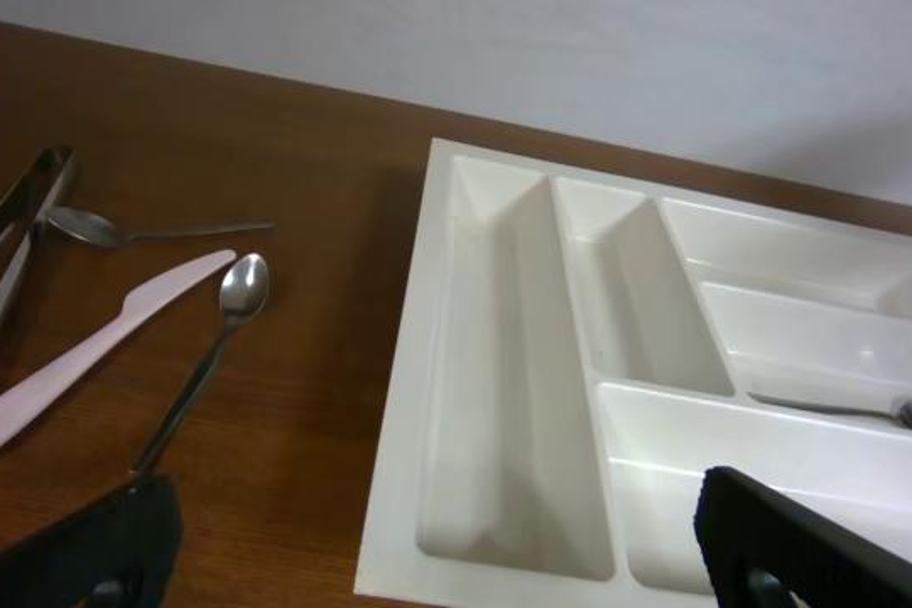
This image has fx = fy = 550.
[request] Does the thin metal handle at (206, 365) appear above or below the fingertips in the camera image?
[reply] above
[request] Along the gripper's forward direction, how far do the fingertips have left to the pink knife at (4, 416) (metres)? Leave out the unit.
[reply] 0.118
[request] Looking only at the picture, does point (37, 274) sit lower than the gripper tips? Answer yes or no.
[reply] no
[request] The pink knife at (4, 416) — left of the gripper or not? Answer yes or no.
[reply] yes
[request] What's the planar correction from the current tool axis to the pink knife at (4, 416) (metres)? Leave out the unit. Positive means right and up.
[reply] (-0.189, -0.074)
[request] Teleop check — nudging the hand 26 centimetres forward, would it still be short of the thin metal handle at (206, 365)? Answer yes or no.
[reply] no
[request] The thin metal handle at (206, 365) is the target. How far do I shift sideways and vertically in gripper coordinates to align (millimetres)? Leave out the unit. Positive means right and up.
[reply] (-122, -80)
